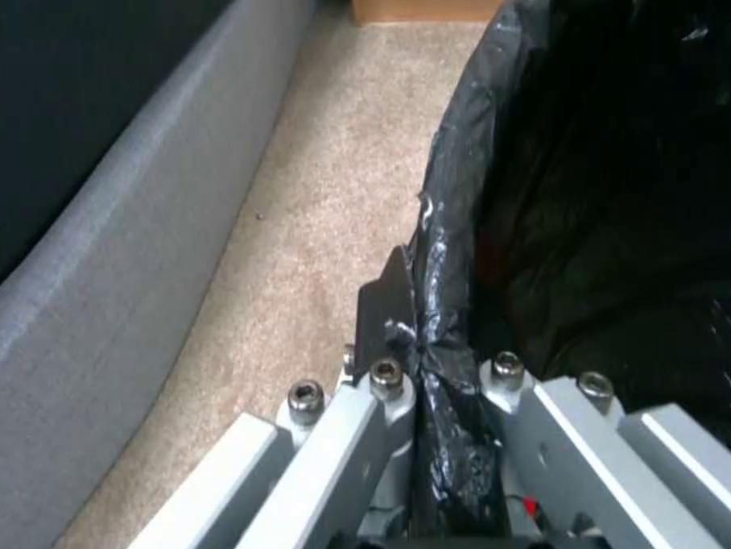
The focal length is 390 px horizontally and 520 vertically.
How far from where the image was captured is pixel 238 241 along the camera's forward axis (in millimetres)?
549

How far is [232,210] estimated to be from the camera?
0.555m

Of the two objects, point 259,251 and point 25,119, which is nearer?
point 25,119

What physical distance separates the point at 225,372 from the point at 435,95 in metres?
0.455

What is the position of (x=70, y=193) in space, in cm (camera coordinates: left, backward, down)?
(27.1, -35.2, -5.6)

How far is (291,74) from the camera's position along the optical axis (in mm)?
748

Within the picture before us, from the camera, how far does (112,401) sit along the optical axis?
15.42 inches

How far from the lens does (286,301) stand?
48.4 cm

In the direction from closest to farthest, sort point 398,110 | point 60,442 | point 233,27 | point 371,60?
point 60,442 → point 233,27 → point 398,110 → point 371,60

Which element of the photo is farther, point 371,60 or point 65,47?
point 371,60

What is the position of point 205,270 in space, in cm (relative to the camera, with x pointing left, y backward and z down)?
(20.9, -50.6, -0.4)

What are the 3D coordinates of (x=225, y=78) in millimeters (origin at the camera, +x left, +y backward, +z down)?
(184, -509, -193)

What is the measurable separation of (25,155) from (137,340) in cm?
16.1

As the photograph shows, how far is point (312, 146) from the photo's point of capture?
628mm

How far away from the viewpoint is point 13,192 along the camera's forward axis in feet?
1.015

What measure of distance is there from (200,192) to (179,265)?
0.074 m

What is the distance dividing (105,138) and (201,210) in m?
0.126

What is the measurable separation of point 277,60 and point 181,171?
0.295 meters

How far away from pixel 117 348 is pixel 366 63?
54.8 cm

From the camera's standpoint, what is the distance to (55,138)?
33.2cm

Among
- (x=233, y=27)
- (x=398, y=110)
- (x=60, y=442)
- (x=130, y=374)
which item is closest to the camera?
(x=60, y=442)

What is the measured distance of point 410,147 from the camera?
58.4cm

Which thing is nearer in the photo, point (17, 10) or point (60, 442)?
point (17, 10)
